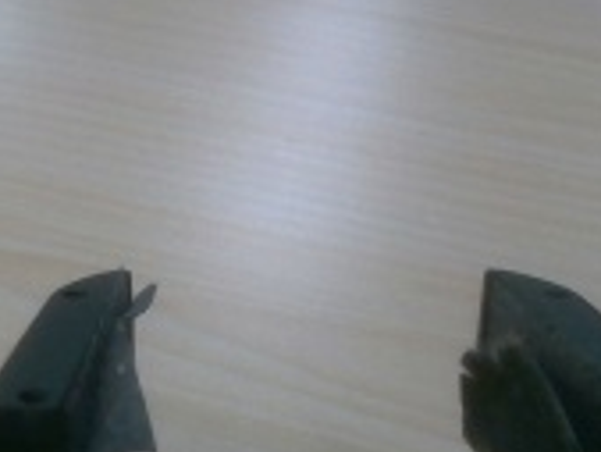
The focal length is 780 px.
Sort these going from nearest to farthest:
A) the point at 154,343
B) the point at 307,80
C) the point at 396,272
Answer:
the point at 154,343, the point at 396,272, the point at 307,80

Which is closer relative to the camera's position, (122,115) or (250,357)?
(250,357)

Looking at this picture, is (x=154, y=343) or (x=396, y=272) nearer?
(x=154, y=343)

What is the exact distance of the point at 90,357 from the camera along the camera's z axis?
0.08 metres

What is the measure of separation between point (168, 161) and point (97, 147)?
25mm

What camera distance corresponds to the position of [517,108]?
1.032 ft

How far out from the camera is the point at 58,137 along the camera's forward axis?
0.841 feet

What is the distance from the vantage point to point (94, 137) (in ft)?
0.85

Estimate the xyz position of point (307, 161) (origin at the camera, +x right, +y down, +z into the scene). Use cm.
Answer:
(0.2, -2.1, 26.4)

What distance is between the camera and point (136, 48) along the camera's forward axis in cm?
31.6

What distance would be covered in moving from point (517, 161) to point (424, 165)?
3.5 cm

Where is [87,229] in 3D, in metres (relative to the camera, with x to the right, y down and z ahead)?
(-0.062, 0.001, 0.220)

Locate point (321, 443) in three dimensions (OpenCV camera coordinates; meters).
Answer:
(0.004, 0.049, 0.171)

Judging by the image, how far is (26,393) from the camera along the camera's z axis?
7.1 centimetres

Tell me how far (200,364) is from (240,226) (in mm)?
57

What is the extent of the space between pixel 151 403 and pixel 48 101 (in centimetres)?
14.3

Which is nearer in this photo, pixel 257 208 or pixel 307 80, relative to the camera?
pixel 257 208

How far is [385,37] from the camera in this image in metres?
0.35

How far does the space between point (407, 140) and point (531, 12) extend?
16.0 cm

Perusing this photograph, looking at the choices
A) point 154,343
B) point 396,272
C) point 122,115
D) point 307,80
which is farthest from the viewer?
point 307,80

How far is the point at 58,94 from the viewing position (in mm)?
279

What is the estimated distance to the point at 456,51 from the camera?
0.35 metres

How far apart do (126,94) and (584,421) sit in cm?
23.7
